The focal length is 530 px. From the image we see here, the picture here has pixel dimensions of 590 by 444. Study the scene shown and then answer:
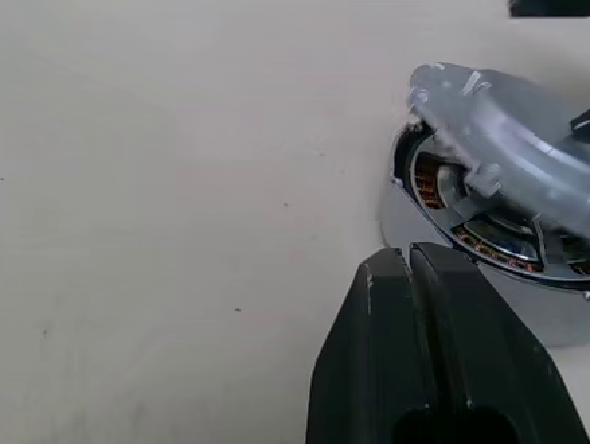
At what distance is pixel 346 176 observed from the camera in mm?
199

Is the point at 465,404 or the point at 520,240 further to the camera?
the point at 520,240

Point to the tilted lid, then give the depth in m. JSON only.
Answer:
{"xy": [530, 164], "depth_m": 0.149}

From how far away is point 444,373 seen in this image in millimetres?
64

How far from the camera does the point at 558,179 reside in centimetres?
14.6

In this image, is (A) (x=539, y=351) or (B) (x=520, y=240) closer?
(A) (x=539, y=351)

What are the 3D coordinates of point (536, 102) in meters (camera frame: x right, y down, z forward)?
(0.075, -0.037, 0.157)

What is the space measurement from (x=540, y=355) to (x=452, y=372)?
0.51 inches

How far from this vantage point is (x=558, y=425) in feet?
0.19

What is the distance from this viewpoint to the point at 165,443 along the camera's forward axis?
0.12 meters

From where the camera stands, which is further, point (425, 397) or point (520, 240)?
point (520, 240)

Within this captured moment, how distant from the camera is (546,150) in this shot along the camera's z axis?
147 millimetres

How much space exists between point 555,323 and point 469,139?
0.06 meters

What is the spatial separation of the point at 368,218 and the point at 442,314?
11.8 centimetres

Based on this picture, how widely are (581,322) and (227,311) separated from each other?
10.4 centimetres

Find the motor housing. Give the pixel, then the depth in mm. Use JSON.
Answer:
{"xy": [510, 246], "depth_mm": 149}

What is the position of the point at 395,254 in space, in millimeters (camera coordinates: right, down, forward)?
(18, 6, 93)

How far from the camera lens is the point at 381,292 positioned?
77mm

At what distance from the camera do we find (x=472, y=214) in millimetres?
158
